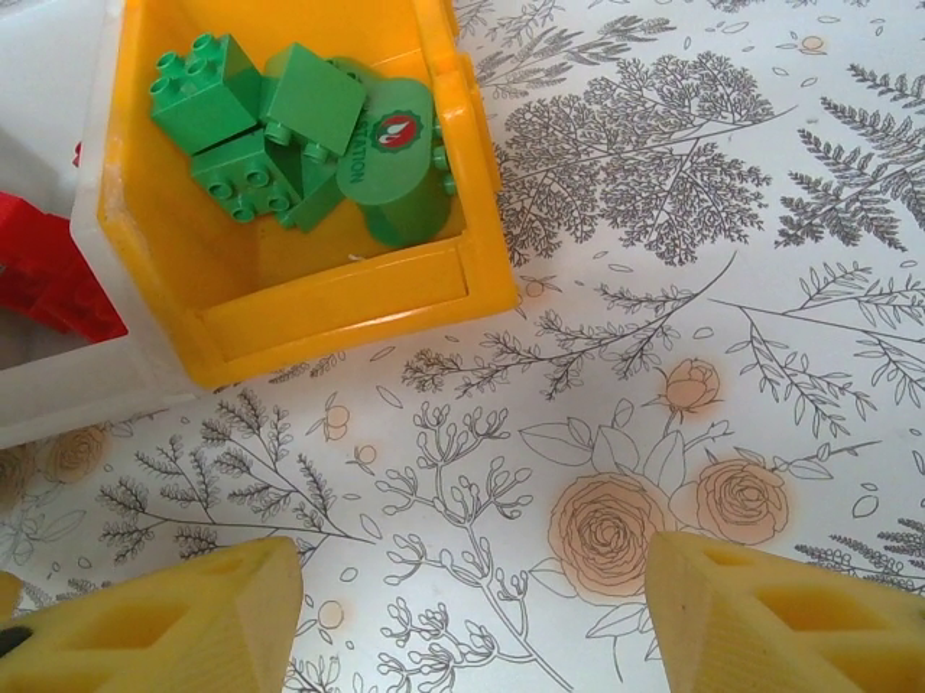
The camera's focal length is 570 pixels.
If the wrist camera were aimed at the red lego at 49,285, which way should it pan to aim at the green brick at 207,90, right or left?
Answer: right
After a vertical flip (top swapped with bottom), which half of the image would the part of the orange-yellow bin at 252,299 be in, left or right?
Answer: left
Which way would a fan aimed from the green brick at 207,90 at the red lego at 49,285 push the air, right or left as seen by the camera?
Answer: left
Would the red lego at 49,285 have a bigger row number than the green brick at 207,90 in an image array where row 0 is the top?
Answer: yes
